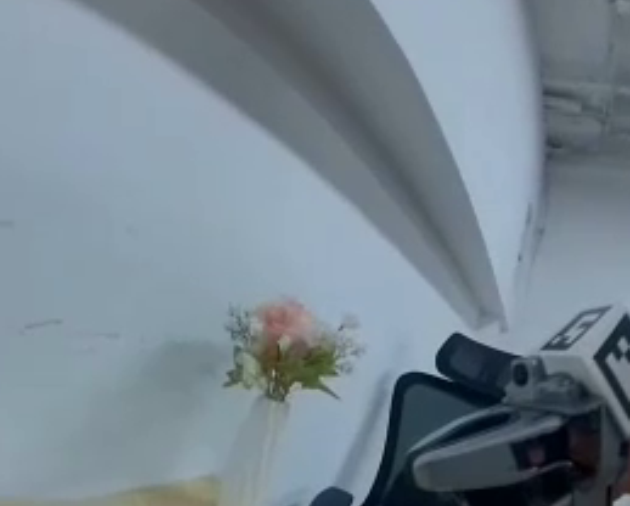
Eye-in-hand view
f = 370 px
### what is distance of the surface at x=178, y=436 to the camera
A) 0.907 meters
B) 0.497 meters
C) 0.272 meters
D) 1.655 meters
B

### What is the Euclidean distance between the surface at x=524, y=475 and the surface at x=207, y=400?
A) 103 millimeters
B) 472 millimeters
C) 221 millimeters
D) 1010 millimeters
B

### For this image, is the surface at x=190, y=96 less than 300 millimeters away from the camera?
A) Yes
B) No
B

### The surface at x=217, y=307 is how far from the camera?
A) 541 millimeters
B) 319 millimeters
A

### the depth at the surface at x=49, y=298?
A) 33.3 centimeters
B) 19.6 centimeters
A

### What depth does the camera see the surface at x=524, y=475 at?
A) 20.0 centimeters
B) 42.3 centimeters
A

